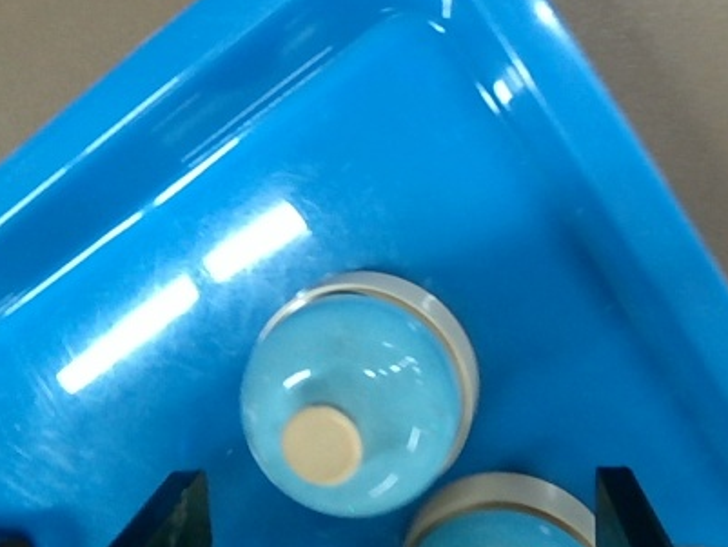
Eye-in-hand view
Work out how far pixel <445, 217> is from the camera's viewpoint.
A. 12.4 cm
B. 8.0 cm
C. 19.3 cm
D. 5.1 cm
C. 19.3 cm
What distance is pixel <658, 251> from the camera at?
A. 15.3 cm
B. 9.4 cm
A. 15.3 cm
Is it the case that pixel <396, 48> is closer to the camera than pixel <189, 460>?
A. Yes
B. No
A. Yes
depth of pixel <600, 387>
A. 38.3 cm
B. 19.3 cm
B. 19.3 cm
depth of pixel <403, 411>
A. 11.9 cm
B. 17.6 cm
B. 17.6 cm
